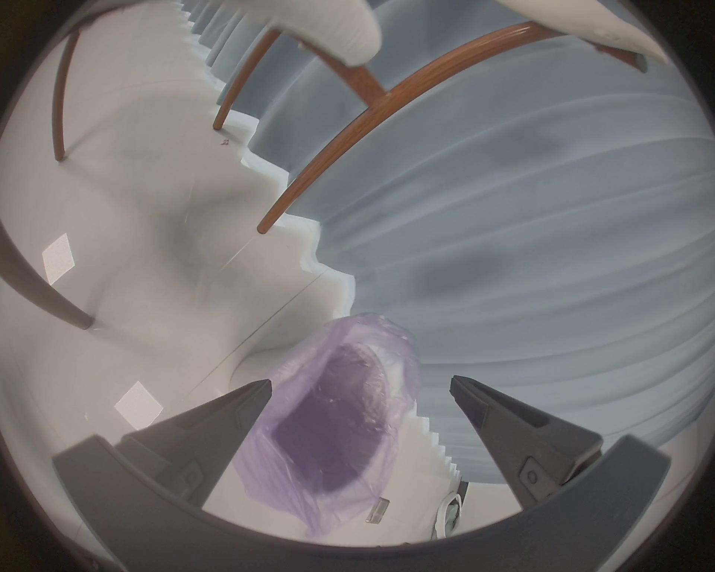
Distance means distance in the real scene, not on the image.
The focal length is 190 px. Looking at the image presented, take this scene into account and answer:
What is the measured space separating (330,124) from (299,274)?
0.371 m

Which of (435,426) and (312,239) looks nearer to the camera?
(312,239)

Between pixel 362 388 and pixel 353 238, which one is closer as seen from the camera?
pixel 362 388

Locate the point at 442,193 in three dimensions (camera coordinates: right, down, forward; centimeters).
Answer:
(15.4, -16.9, 31.2)

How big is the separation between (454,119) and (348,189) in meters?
0.272

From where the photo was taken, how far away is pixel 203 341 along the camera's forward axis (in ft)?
0.975

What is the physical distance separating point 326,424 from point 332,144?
0.426 meters

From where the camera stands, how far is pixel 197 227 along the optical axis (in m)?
0.323

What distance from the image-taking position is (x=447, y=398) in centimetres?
65.0

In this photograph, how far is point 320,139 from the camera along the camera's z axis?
0.378 metres

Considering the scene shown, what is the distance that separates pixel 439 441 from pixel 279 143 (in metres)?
1.484

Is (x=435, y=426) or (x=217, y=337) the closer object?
(x=217, y=337)

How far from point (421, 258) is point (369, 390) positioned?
331 millimetres

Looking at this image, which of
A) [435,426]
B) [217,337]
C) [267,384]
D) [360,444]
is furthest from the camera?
[435,426]

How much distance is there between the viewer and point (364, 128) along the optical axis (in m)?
0.208

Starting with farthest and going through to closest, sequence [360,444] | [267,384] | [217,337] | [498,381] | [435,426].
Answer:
[435,426], [498,381], [217,337], [360,444], [267,384]

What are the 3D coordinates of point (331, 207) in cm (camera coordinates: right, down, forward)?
(-7.1, -21.3, 49.5)

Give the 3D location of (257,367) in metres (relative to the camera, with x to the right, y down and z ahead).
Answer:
(-0.182, 0.147, 0.311)

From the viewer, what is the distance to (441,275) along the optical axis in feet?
1.409

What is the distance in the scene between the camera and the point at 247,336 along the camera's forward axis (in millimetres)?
370

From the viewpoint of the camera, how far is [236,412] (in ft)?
0.200

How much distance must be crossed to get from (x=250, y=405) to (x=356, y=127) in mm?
301

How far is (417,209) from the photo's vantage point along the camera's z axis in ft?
1.121
